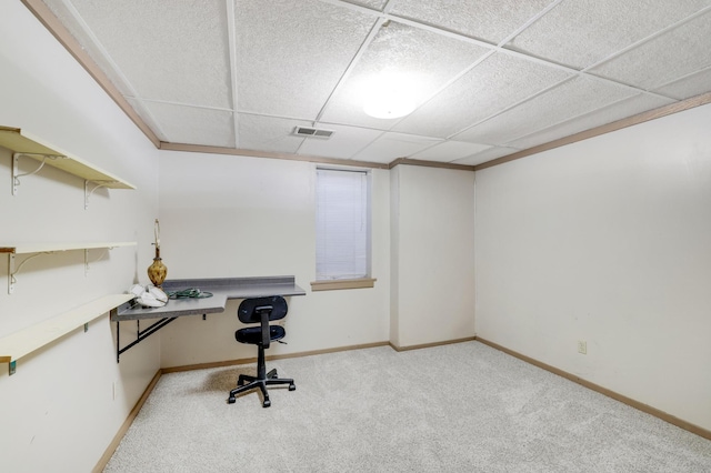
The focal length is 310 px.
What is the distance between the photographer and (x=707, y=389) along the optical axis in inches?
82.5

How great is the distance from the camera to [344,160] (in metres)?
3.81

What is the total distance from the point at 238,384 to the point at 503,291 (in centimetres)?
312

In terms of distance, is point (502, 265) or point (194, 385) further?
point (502, 265)

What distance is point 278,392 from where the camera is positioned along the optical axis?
2.73m

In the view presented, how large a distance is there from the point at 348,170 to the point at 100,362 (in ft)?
9.93

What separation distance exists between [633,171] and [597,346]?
1.54 m

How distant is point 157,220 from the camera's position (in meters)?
2.85

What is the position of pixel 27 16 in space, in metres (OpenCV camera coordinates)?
(-1.33, -0.90, 1.24)

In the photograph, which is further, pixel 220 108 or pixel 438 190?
pixel 438 190

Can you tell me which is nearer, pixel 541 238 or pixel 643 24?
pixel 643 24

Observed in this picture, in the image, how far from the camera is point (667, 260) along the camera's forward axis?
2299 mm

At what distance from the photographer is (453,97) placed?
2.11 m

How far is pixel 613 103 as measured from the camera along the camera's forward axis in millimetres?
2230

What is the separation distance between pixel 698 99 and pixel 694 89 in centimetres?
17

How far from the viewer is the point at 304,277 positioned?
3.65m

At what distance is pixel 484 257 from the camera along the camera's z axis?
404 cm

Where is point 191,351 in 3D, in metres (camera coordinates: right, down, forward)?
(-1.74, 1.22, 3.24)

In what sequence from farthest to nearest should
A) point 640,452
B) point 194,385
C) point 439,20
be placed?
point 194,385 > point 640,452 > point 439,20

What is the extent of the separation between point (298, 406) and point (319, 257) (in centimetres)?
173

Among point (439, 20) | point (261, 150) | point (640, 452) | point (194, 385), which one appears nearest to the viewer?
point (439, 20)

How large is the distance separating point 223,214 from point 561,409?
3621mm

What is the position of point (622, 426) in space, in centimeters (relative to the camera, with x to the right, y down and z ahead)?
(194, 139, 223)
